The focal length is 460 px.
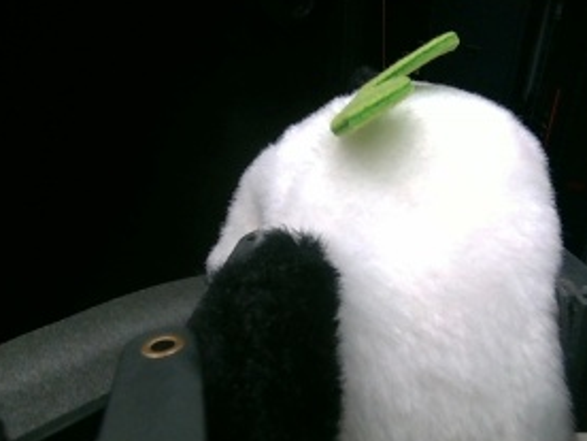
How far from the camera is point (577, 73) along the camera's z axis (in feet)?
5.117

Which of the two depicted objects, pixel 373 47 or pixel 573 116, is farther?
pixel 573 116

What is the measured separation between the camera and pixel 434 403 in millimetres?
61

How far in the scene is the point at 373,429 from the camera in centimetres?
6.2

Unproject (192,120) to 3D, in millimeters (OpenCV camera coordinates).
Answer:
(-285, -288, 1383)

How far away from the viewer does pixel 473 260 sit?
68 mm

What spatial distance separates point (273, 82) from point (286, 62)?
68mm

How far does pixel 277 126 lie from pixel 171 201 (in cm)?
40.6

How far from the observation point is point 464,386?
6.1cm

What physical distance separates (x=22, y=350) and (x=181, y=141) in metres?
0.796

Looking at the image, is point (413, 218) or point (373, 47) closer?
point (413, 218)

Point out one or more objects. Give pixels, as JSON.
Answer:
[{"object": "green leaf", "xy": [394, 79]}]

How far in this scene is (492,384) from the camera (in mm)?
62

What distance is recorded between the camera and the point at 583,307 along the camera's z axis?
6.5cm

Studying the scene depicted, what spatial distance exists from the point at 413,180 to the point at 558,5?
6.370 ft

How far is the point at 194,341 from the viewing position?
0.231ft

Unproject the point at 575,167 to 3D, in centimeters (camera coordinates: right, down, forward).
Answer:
(109.4, -20.8, 167.1)

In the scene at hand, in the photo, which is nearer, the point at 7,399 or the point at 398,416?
the point at 398,416
